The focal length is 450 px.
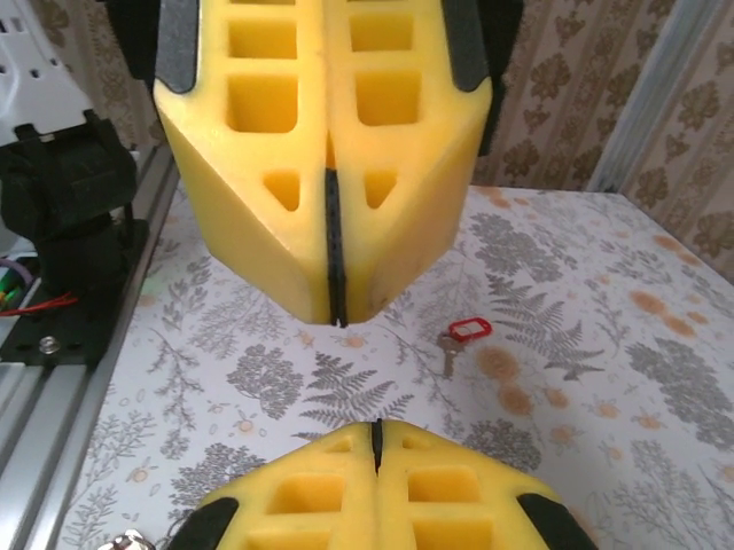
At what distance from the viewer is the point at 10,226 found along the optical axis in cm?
33.5

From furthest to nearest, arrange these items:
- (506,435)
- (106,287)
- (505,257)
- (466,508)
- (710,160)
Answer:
1. (710,160)
2. (505,257)
3. (106,287)
4. (506,435)
5. (466,508)

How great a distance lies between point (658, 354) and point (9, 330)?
0.592 meters

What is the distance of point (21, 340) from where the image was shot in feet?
1.126

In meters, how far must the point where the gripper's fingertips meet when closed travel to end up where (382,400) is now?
0.272

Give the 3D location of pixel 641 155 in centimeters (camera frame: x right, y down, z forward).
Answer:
(47.1, -20.7, 76.9)

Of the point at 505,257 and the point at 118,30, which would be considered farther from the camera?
the point at 505,257

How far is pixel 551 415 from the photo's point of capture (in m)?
0.369

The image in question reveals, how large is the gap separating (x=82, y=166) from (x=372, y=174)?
345mm

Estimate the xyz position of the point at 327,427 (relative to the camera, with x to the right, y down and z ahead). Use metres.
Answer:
(-0.032, 0.114, 0.332)

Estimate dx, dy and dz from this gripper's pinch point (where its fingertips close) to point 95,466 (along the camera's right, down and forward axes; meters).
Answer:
(-0.178, 0.088, 0.192)

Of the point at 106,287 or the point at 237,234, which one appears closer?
the point at 237,234

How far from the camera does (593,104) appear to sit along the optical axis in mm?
739

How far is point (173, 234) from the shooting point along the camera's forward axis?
0.494 metres

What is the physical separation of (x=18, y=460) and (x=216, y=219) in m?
0.319

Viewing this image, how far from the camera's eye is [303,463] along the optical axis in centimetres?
7.3

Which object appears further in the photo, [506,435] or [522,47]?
[522,47]

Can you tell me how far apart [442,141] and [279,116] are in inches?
1.01

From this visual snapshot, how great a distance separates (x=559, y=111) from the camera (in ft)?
2.421

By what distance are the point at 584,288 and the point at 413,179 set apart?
520 millimetres

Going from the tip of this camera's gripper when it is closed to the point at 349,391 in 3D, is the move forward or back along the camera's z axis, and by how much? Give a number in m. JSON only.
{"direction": "forward", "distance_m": 0.267}

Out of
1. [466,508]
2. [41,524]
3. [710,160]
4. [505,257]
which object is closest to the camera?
[466,508]

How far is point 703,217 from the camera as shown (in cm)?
65.9

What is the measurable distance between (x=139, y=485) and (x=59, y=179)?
0.216m

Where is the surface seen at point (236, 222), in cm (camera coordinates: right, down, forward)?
(-1.9, -0.7, 6.5)

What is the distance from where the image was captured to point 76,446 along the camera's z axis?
29.6 centimetres

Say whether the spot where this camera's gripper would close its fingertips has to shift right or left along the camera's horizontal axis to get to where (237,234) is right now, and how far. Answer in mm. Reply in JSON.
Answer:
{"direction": "left", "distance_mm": 21}
